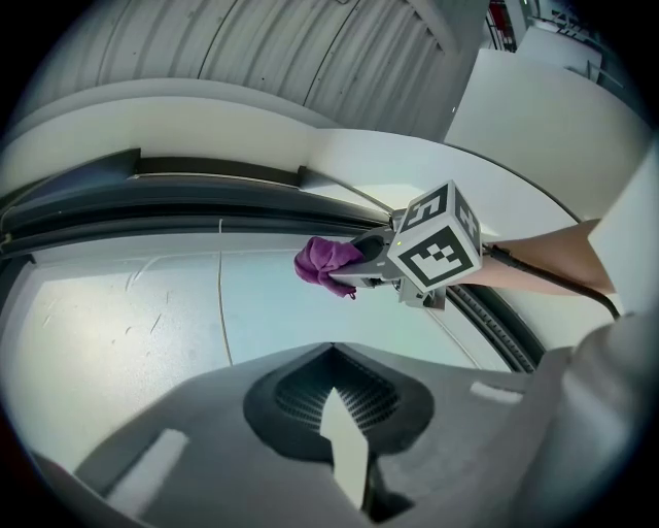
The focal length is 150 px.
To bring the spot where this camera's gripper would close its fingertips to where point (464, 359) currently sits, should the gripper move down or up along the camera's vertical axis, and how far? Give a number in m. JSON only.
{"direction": "down", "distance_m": 0.170}

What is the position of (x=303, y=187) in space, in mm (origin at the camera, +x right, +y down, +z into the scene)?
(-167, -463, 847)

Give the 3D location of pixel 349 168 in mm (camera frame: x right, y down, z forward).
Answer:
(74, -409, 588)

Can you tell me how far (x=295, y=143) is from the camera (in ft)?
2.411

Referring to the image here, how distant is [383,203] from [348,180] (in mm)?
214

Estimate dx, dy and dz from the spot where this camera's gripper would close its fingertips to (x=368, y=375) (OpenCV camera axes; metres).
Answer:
(0.011, 0.004, -0.040)

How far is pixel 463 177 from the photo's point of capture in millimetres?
281

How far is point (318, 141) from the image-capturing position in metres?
0.752

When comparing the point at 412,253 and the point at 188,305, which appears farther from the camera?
the point at 188,305

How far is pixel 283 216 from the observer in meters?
0.237

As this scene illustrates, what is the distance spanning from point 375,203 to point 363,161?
0.192 metres

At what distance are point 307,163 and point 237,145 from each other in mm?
411

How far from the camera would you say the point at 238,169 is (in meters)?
0.677

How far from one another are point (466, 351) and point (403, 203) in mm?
434

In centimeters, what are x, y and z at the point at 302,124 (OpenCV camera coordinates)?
(-18.5, -88.9, 76.5)

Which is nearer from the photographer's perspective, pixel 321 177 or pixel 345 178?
pixel 345 178

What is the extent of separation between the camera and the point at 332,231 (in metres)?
0.301

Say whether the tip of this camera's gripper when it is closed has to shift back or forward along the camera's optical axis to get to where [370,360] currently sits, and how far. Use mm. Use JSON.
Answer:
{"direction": "back", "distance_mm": 30}

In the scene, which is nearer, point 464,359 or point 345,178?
point 464,359

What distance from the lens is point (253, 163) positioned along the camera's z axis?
2.293 ft

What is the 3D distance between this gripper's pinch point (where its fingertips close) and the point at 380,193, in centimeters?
50.6

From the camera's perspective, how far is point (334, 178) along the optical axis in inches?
26.33

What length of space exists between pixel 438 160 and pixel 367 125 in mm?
1189

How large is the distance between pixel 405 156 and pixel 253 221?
18.71 inches

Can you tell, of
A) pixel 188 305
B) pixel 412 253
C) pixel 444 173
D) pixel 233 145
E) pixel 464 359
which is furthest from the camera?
pixel 233 145

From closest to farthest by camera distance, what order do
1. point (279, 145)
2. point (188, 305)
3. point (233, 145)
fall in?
point (188, 305) → point (233, 145) → point (279, 145)

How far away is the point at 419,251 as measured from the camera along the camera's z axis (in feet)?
0.346
